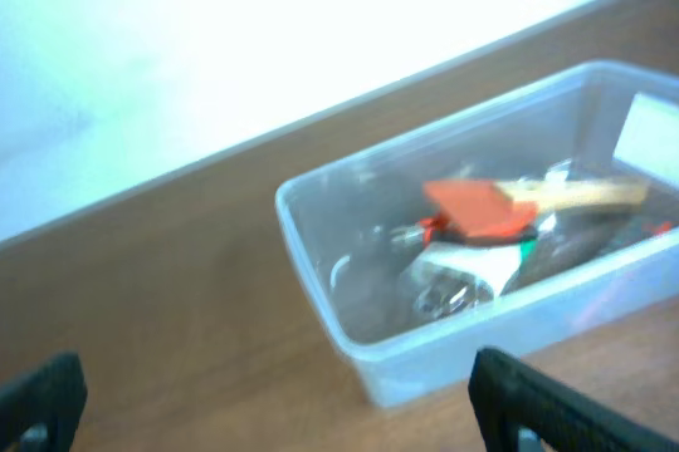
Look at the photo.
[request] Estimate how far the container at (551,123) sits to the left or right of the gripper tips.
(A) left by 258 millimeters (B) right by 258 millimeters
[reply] (B) right by 258 millimeters
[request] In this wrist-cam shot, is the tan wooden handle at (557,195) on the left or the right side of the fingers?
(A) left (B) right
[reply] (B) right
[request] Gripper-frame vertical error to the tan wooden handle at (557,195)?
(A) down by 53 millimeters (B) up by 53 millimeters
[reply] (A) down by 53 millimeters
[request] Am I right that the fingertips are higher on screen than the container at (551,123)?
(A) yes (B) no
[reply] (B) no
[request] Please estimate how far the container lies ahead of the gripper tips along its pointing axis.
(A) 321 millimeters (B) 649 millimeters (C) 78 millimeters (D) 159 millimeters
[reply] (A) 321 millimeters
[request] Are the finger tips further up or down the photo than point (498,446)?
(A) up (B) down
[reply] (A) up
